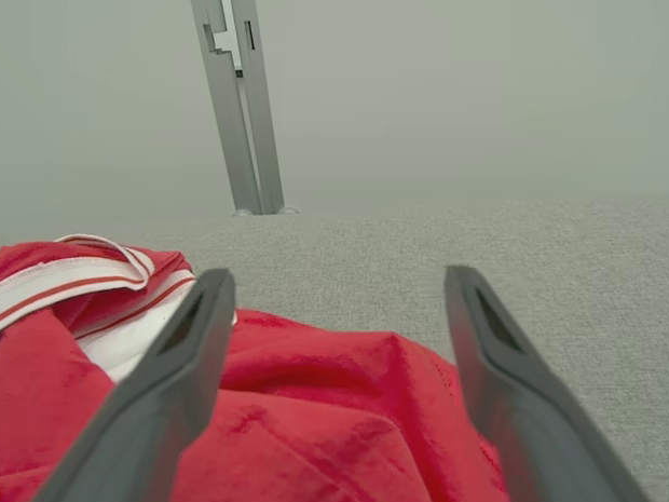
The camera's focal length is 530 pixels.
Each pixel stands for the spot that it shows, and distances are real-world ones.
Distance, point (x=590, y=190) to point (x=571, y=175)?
roughly 3.6 centimeters

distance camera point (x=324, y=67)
roughly 69.2 centimeters

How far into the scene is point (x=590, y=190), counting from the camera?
roughly 75.0 centimeters

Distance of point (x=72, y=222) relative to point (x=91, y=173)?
roughly 8.7 centimeters

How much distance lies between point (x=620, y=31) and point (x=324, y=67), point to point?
roughly 36.8 centimeters

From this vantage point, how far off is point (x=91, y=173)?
roughly 78.9 centimeters

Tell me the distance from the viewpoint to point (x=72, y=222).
roughly 81.3 centimeters

